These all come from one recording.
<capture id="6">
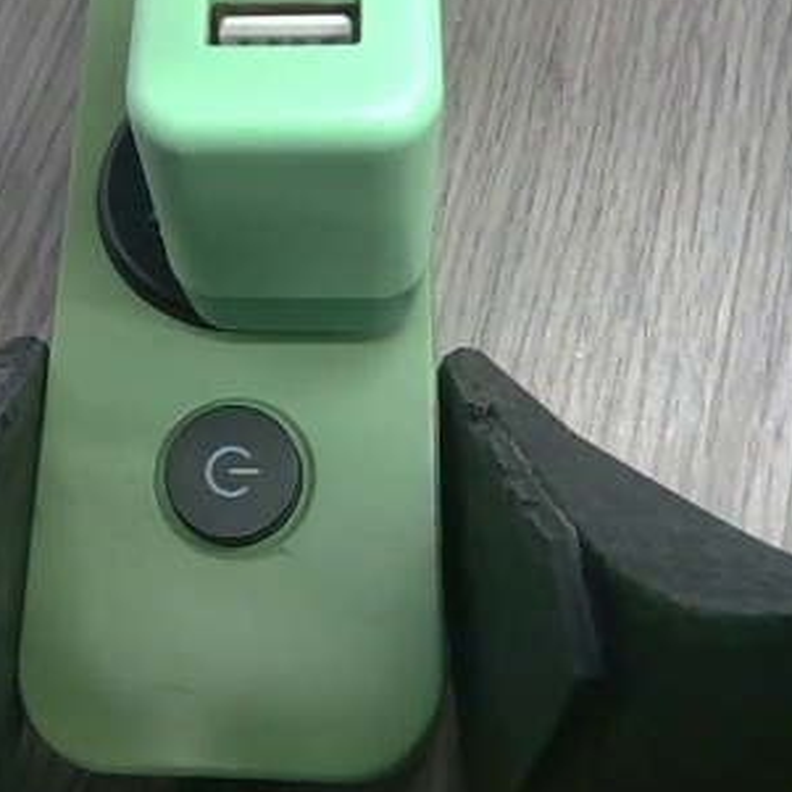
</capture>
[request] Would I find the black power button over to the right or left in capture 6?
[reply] left
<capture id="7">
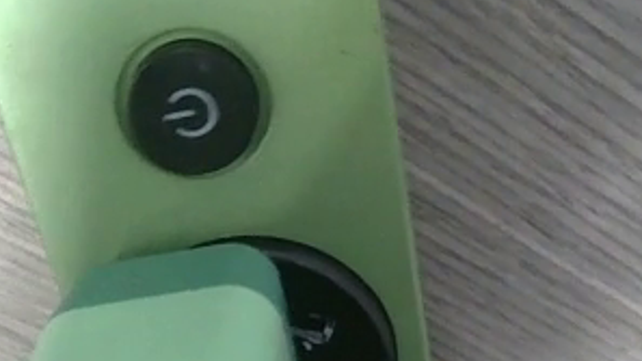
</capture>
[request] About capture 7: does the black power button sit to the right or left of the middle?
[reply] left
